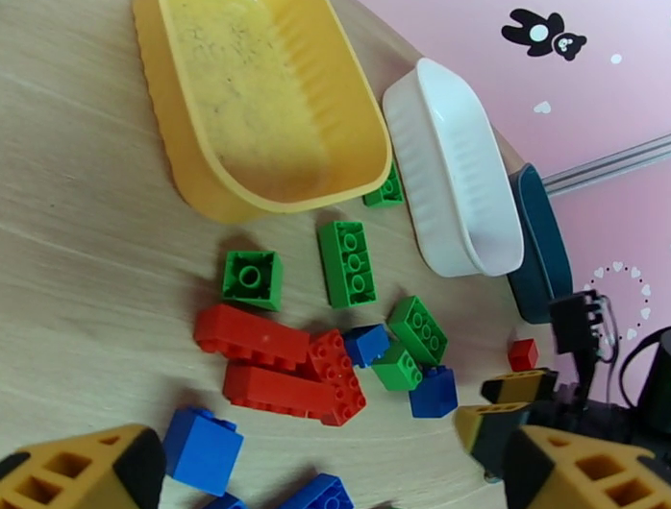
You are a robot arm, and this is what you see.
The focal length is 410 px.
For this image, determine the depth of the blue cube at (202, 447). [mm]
Roughly 183 mm.
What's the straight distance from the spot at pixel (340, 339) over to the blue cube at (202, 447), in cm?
Estimated: 12.7 cm.
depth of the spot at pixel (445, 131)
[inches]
The depth is 20.2 in.
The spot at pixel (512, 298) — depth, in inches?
Roughly 21.9 in.
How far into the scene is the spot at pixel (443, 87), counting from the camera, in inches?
Close to 18.1 in.
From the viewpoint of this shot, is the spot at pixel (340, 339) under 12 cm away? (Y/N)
N
